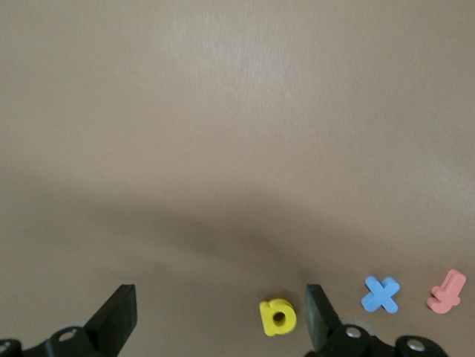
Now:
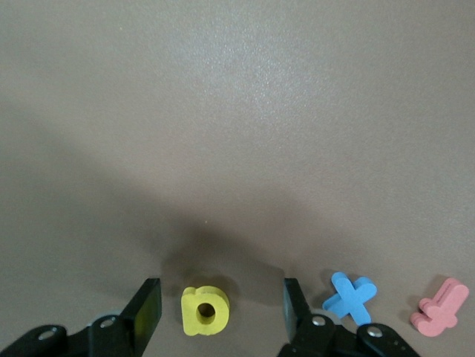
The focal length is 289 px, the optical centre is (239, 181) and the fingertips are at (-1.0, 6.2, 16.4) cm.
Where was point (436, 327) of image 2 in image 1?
[445, 306]
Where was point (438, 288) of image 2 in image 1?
[444, 278]
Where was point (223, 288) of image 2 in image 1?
[288, 299]
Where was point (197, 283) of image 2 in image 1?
[269, 297]
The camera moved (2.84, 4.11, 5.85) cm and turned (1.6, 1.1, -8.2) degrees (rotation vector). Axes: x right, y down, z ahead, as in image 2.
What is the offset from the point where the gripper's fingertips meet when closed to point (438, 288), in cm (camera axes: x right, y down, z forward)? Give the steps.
In image 1: (444, 278)
Lens distortion: small
With the camera's turn undone = (444, 278) rotated by (-1.6, -1.1, 8.2) degrees = (422, 314)
Parallax in y = 314 − 288 = 26 px
Pixels from centre = 314 − 181 = 133 px
Depth = (focal length × move down − pixels from centre × move ahead) / parallax = (289 × 4.11 − 133 × 5.85) / 26 = (1187.79 − 778.05) / 26 = 409.74 / 26 = 15.8 cm
Right of the camera = (x − centre x) × depth / focal length = (438 − 239) × 15.8 / 289 = 10.9 cm
Down from the camera = (y − centre y) × depth / focal length = (288 − 181) × 15.8 / 289 = 5.8 cm
Offset = (right, down, depth) − fingertips = (10.9, 5.8, 15.8) − (-1.0, 6.2, 16.4) = (11.9, -0.4, -0.6) cm
Would closing now pinch that exact spot? no
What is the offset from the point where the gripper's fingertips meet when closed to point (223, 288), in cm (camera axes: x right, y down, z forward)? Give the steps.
In image 1: (288, 299)
Lens distortion: small
With the camera's turn undone = (288, 299) rotated by (-1.6, -1.1, 8.2) degrees = (265, 314)
Parallax in x = 265 − 223 = 42 px
Pixels from centre = 265 − 239 = 26 px
Depth = (focal length × move right − pixels from centre × move ahead) / parallax = (289 × 2.84 − 26 × 5.85) / 42 = (820.76 − 152.1) / 42 = 668.66 / 42 = 15.9 cm
Right of the camera = (x − centre x) × depth / focal length = (223 − 239) × 15.9 / 289 = -0.9 cm
Down from the camera = (y − centre y) × depth / focal length = (288 − 181) × 15.9 / 289 = 5.9 cm
Offset = (right, down, depth) − fingertips = (-0.9, 5.9, 15.9) − (-1.0, 6.2, 16.4) = (0.1, -0.3, -0.5) cm
Would closing now pinch that exact spot? yes
